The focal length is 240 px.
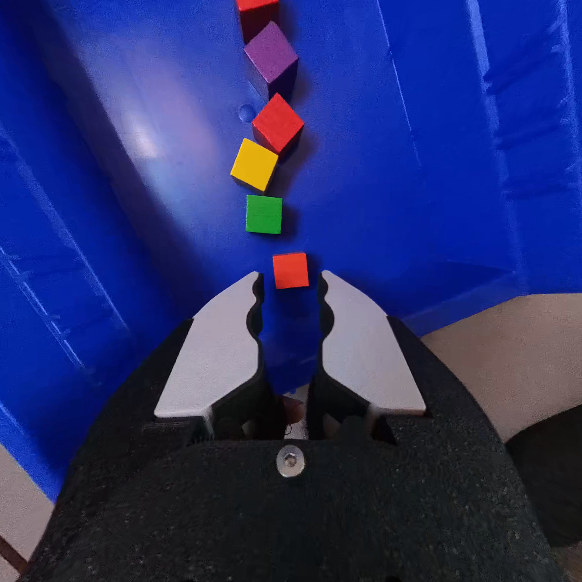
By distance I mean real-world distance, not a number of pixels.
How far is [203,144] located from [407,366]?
0.514 ft

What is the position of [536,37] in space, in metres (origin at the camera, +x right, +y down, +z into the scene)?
(0.086, -0.089, 0.086)

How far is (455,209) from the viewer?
5.68 inches

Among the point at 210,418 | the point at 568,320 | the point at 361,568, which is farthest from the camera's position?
the point at 568,320

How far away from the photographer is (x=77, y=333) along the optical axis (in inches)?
3.76

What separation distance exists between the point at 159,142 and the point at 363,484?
18.1 cm

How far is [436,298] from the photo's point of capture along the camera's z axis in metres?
0.132

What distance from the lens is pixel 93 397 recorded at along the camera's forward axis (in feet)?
0.302

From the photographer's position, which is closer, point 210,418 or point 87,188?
point 210,418

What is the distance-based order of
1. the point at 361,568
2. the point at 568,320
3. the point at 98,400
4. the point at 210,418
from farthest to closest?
the point at 568,320 > the point at 98,400 > the point at 210,418 > the point at 361,568

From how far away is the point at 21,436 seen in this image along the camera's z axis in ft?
0.230

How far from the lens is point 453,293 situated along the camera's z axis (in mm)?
131

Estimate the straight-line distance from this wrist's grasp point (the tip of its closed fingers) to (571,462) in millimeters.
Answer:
290

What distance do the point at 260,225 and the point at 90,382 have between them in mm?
103

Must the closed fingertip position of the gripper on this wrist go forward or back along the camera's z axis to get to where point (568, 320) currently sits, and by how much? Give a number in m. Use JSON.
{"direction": "forward", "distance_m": 0.054}

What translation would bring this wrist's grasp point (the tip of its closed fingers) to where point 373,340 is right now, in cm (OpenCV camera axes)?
(2.8, 2.6, -6.1)

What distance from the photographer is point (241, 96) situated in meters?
0.140

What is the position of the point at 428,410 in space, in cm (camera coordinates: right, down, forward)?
(3.5, 3.0, 6.2)

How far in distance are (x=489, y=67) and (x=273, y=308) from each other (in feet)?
0.514

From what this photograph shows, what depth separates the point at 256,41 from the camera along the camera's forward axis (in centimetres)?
11.8

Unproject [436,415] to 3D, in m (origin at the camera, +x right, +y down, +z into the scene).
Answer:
(0.036, 0.031, 0.061)

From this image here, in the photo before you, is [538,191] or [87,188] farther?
[87,188]

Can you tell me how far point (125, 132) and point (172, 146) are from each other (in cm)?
2.6

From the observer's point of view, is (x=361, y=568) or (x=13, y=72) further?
(x=13, y=72)

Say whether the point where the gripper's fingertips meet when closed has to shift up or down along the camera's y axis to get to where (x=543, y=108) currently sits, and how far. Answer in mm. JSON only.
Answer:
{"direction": "up", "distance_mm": 60}

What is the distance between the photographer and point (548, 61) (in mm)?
85

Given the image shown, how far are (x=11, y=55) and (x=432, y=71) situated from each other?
0.660 ft
